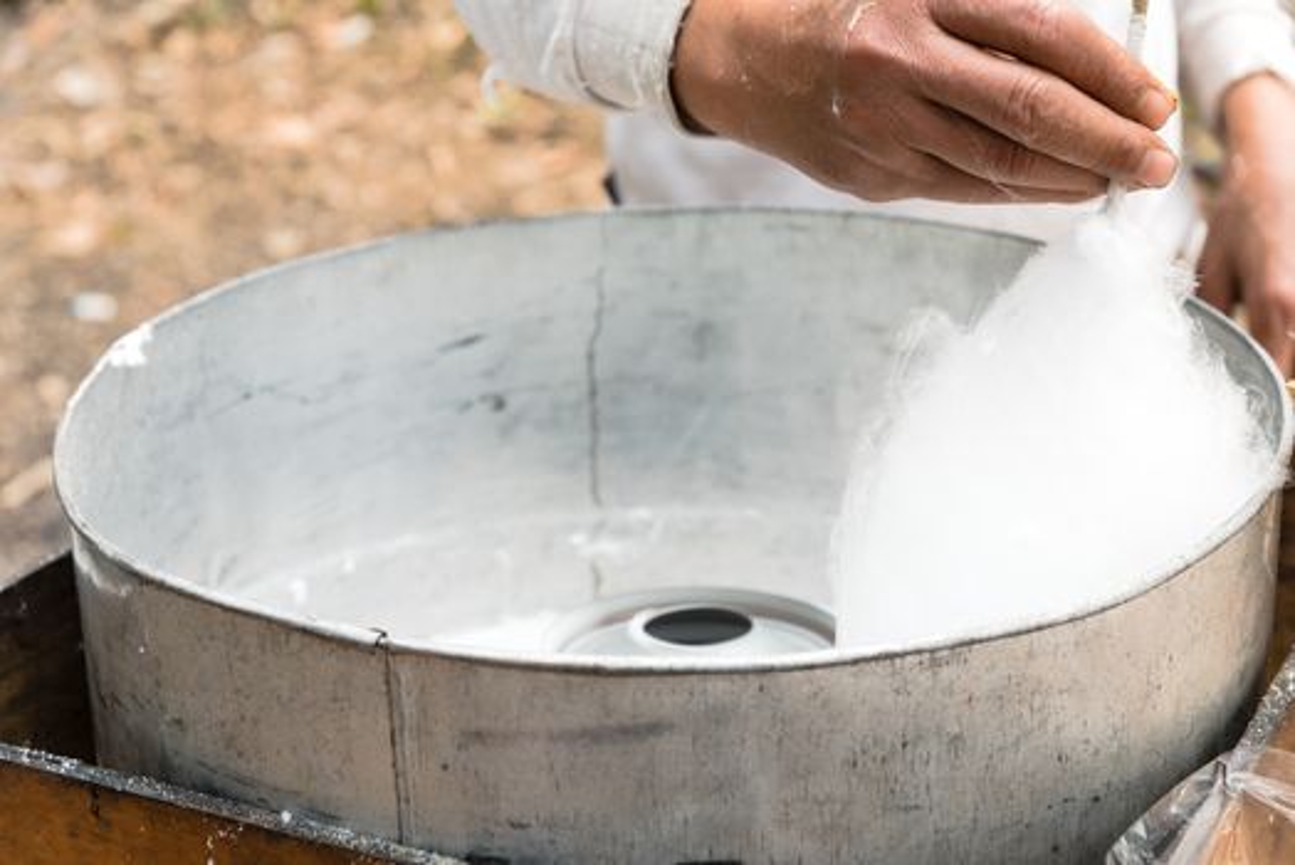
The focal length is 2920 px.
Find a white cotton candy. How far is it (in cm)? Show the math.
Position in the image: (1046, 455)
Edge pixels: (839, 628), (1194, 327)
Apparent size = √((1194 − 839)² + (628 − 327)²) = 465 px
True size ≈ 22.4 cm
Depth = focal length × true size ÷ apparent size = 2920 × 22.4 ÷ 465 = 140.7 cm
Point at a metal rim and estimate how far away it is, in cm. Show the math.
Position in the image: (638, 663)
Edge pixels: (55, 475), (1271, 495)
Apparent size = √((1271 − 55)² + (495 − 475)²) = 1216 px
True size ≈ 51.0 cm
Depth = focal length × true size ÷ apparent size = 2920 × 51.0 ÷ 1216 = 122.5 cm
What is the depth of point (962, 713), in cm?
123.6
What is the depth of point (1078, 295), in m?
1.42
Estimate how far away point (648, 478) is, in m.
1.75
